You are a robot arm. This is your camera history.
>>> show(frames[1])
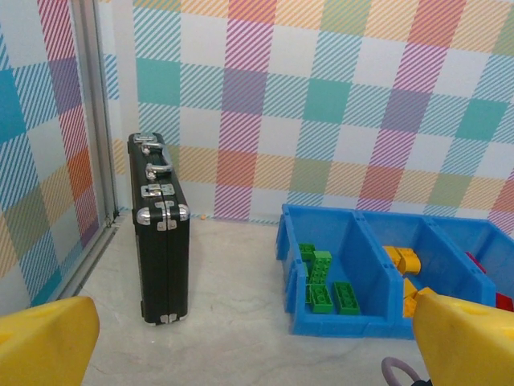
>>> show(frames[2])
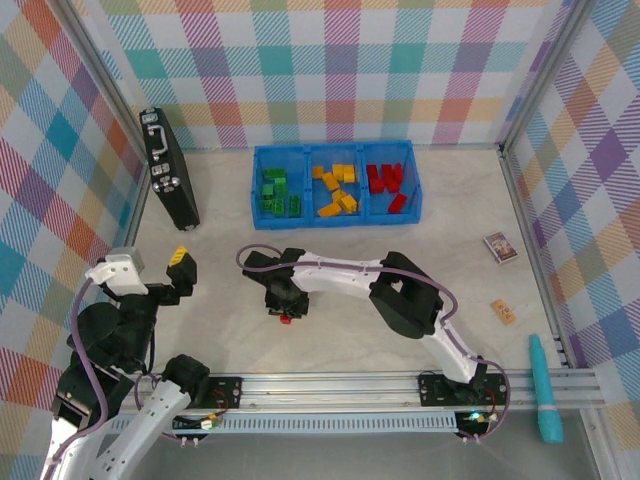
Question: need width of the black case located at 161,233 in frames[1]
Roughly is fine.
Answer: Probably around 6 centimeters.

